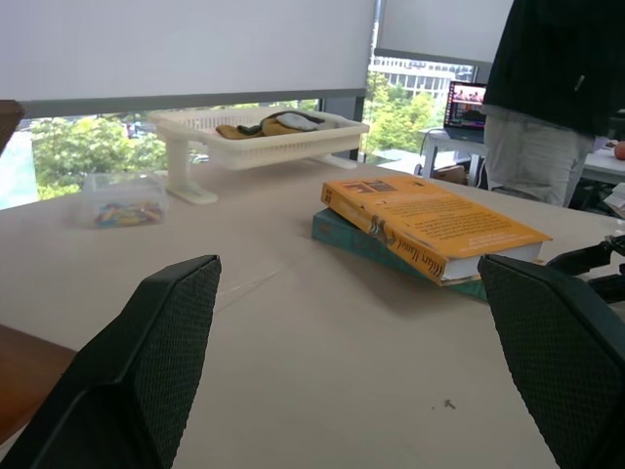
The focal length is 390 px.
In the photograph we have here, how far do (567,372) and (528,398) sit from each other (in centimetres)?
1.5

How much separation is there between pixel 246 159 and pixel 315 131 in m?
0.181

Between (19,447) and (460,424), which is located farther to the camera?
(460,424)

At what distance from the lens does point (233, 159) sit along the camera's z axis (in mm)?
565

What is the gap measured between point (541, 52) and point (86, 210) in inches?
40.89

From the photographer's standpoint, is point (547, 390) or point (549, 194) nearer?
point (547, 390)

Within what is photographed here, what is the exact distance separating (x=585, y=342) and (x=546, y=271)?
0.066ft

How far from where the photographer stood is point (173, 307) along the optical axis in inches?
2.85

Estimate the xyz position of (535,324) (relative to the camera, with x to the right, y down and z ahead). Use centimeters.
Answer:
(4.5, 1.8, 7.8)

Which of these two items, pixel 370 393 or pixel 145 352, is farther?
pixel 370 393

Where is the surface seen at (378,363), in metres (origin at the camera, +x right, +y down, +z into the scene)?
(0.050, 0.096, 0.289)

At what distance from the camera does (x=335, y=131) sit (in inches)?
28.49

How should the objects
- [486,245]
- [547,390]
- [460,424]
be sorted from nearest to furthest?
1. [547,390]
2. [460,424]
3. [486,245]

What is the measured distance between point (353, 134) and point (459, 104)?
837 mm

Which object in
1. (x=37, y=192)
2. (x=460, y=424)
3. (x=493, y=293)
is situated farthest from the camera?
(x=37, y=192)

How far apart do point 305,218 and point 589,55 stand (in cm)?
85.4

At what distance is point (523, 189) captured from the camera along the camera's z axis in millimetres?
1008

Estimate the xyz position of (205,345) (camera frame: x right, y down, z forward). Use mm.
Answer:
(-25, 26, 91)

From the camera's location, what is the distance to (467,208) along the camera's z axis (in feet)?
1.489

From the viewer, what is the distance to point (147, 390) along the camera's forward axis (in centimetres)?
6.2

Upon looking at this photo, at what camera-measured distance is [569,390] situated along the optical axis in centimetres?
6.7

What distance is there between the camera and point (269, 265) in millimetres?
413

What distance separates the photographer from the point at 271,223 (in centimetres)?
51.1
